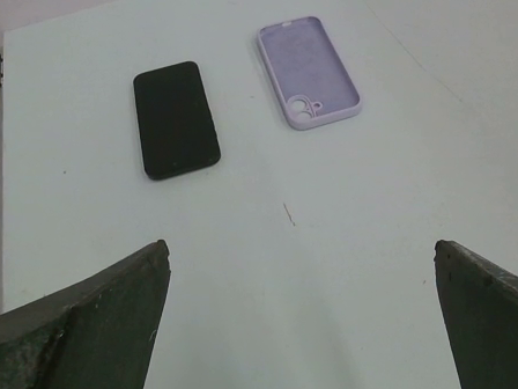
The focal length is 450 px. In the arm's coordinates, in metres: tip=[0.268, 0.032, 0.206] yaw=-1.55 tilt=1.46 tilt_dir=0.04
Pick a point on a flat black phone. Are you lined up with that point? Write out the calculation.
Flat black phone: at (176, 119)
Going straight down, the gripper lands at: (332, 378)
Offset right in the image ≈ -0.146 m
Offset up in the image ≈ 0.243 m
Image right, in the arm's axes = (cos(yaw), sin(yaw)) = (cos(-1.55), sin(-1.55)) = (0.021, -1.000)
Image up, in the arm's axes = (-sin(yaw), cos(yaw)) = (1.000, 0.021)
Move = offset right * image right + offset up * image up = -0.146 * (0.021, -1.000) + 0.243 * (1.000, 0.021) = (0.240, 0.151) m
Target = tip + move = (0.268, 0.032) + (0.240, 0.151) = (0.508, 0.183) m
Length of the move = sqrt(0.240^2 + 0.151^2) = 0.284 m
Lined up (within 0.02 m)? 0.284 >= 0.02, so no
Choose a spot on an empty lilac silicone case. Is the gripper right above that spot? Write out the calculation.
Empty lilac silicone case: at (310, 73)
Going straight down, the gripper lands at: (332, 378)
Offset right in the image ≈ -0.013 m
Offset up in the image ≈ 0.299 m
Image right, in the arm's axes = (cos(yaw), sin(yaw)) = (cos(-1.55), sin(-1.55)) = (0.021, -1.000)
Image up, in the arm's axes = (-sin(yaw), cos(yaw)) = (1.000, 0.021)
Move = offset right * image right + offset up * image up = -0.013 * (0.021, -1.000) + 0.299 * (1.000, 0.021) = (0.299, 0.019) m
Target = tip + move = (0.268, 0.032) + (0.299, 0.019) = (0.567, 0.051) m
Length of the move = sqrt(0.299^2 + 0.019^2) = 0.300 m
Lined up (within 0.02 m)? 0.300 >= 0.02, so no
